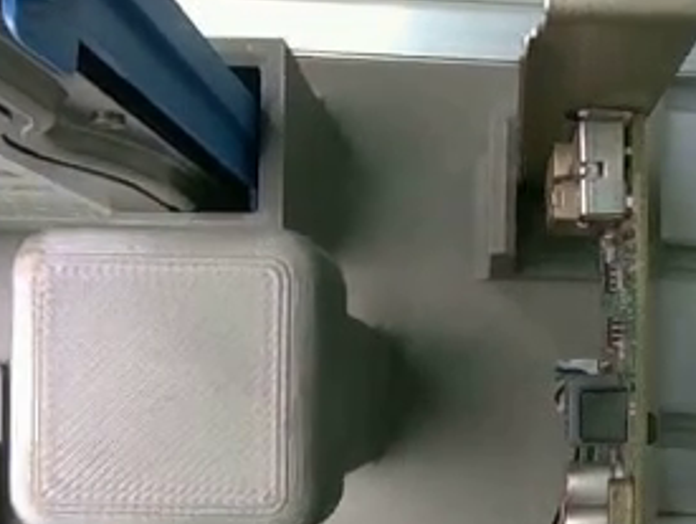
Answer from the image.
### How far from the camera would you say the gpu located at (606, 429) is? Answer in cm. Answer in JSON.
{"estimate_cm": 14.6}

### I need to know which is nearer the camera, point (302, 439) or point (679, 244). Answer in JSON.
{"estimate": "point (302, 439)"}

### How far is point (583, 489) from the gpu located at (606, 429)? Answer in cm. Answer in JSON.
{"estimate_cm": 1.1}

